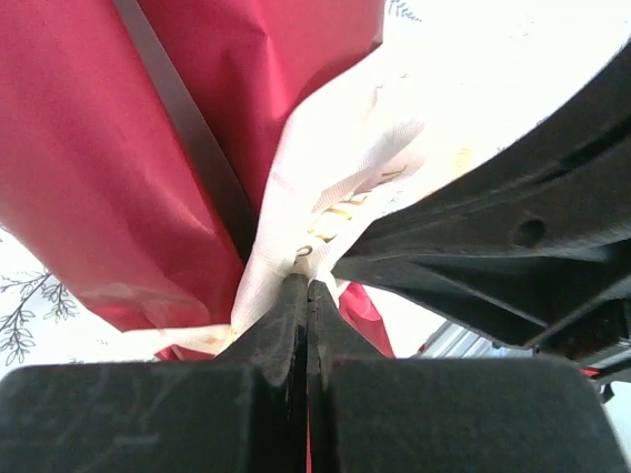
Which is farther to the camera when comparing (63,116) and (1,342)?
(1,342)

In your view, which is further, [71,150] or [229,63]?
[229,63]

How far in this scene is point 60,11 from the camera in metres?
0.090

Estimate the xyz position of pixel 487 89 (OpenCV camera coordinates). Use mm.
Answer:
(119, -102, 303)

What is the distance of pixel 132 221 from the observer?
118mm

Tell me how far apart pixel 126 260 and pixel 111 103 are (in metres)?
0.045

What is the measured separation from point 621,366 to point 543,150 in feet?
0.223

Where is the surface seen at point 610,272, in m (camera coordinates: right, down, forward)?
(0.074, 0.009, 0.111)

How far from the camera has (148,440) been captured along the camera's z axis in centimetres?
3.0

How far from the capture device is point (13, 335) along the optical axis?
15.8cm

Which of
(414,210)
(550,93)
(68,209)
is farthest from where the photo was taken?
(550,93)

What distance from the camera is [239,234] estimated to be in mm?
153

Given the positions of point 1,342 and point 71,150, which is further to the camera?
point 1,342

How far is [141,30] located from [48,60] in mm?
44

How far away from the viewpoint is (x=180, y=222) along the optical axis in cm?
12.4

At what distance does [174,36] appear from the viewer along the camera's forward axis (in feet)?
0.421

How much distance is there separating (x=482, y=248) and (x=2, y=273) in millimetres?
158

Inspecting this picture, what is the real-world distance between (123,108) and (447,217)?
0.096m

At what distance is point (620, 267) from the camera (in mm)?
107

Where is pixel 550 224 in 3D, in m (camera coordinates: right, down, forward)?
(0.058, -0.003, 0.108)

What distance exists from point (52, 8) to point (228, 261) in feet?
0.261

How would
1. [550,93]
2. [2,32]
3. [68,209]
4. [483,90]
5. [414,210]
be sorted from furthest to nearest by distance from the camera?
[550,93] > [483,90] > [414,210] > [68,209] > [2,32]

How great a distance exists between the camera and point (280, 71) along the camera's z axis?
125 mm
